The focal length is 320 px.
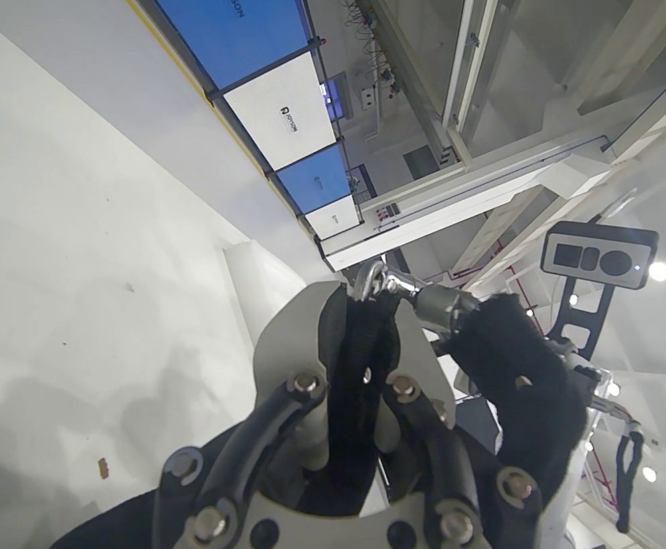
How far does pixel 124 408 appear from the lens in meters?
0.198

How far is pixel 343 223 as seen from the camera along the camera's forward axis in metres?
5.636

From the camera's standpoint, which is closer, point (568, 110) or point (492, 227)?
point (568, 110)

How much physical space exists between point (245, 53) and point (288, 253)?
200.0cm

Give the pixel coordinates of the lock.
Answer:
[387, 282]

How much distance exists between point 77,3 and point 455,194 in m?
4.732

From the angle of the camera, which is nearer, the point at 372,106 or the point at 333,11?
the point at 333,11

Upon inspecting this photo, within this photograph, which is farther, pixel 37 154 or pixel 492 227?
pixel 492 227

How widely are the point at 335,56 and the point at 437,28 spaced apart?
1751mm

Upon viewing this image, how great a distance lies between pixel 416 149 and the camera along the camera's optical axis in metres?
6.781

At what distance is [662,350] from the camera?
13.378 feet

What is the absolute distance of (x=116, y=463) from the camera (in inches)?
6.80

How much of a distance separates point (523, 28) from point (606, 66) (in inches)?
63.82

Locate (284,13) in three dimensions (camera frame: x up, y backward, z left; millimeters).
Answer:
(2337, -3006, 431)

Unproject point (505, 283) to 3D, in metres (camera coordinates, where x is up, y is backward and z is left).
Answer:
(-0.204, -7.255, -3.953)

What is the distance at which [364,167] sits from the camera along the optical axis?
686.3 centimetres

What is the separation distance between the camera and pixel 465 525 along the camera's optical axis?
2.21 inches

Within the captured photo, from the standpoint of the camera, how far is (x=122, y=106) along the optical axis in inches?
73.04
